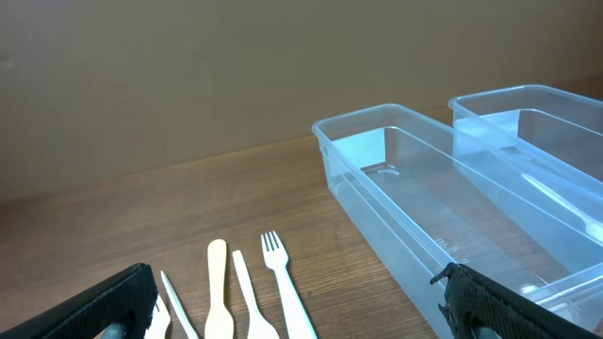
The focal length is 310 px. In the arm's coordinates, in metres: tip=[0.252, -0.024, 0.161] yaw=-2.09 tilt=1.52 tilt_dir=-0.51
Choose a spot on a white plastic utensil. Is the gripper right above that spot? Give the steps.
White plastic utensil: pixel (219, 323)
Going straight down, the gripper lands: below the image
Gap right in the image ≈ -0.105 m
Gap up in the image ≈ 0.113 m
Image right, in the arm's axes = (cos(yaw), sin(yaw)) = (cos(-2.09), sin(-2.09)) = (-0.496, -0.868)
Image up, in the arm's axes = (-sin(yaw), cos(yaw)) = (0.868, -0.496)
Move = gap right × image right + gap up × image up = -0.105 × (-0.496, -0.868) + 0.113 × (0.868, -0.496) = (0.150, 0.035) m
Goal = tip + move = (0.252, -0.024) + (0.150, 0.035) = (0.402, 0.011) m
Length of the move = √(0.150² + 0.035²) = 0.154 m
Lined up (within 0.02 m)? 0.154 ≥ 0.02, so no
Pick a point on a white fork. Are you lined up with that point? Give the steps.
White fork: pixel (300, 321)
Going straight down, the gripper lands: below the image
Gap right in the image ≈ -0.028 m
Gap up in the image ≈ 0.107 m
Image right, in the arm's axes = (cos(yaw), sin(yaw)) = (cos(-2.09), sin(-2.09)) = (-0.496, -0.868)
Image up, in the arm's axes = (-sin(yaw), cos(yaw)) = (0.868, -0.496)
Move = gap right × image right + gap up × image up = -0.028 × (-0.496, -0.868) + 0.107 × (0.868, -0.496) = (0.107, -0.029) m
Goal = tip + move = (0.252, -0.024) + (0.107, -0.029) = (0.359, -0.053) m
Length of the move = √(0.107² + (-0.029)²) = 0.111 m
Lined up (within 0.02 m)? 0.111 ≥ 0.02, so no
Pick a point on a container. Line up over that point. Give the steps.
Container: pixel (417, 185)
Going straight down, the gripper lands: below the image
Gap right in the image ≈ 0.137 m
Gap up in the image ≈ 0.297 m
Image right, in the arm's axes = (cos(yaw), sin(yaw)) = (cos(-2.09), sin(-2.09)) = (-0.496, -0.868)
Image up, in the arm's axes = (-sin(yaw), cos(yaw)) = (0.868, -0.496)
Move = gap right × image right + gap up × image up = 0.137 × (-0.496, -0.868) + 0.297 × (0.868, -0.496) = (0.190, -0.266) m
Goal = tip + move = (0.252, -0.024) + (0.190, -0.266) = (0.442, -0.290) m
Length of the move = √(0.190² + (-0.266)²) = 0.327 m
Lined up already (within 0.02 m)? 0.327 ≥ 0.02, so no
